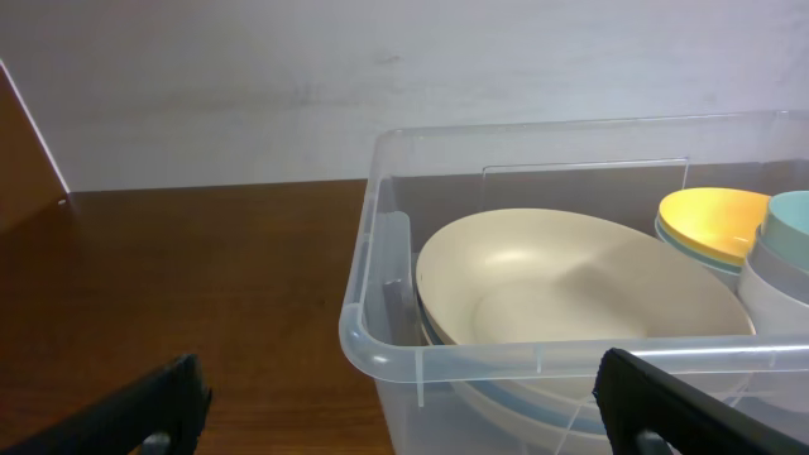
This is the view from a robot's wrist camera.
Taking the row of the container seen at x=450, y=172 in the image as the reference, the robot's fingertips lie below it.
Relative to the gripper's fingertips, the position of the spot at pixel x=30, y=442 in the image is lower.
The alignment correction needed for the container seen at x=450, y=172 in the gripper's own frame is 43 mm right and 53 mm down.
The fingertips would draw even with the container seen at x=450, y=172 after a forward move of 306 mm.
